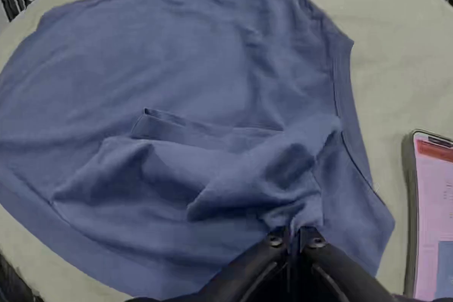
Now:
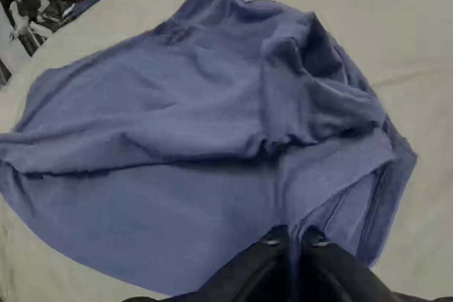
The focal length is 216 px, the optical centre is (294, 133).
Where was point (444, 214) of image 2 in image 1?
[368, 80]
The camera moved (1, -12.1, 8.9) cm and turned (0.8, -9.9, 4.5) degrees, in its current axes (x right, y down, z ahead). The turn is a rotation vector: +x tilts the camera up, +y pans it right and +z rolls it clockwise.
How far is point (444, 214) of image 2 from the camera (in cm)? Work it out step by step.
In image 1: (368, 80)
Lens distortion: too large to triangulate
Depth by eye ≈ 12.1 cm
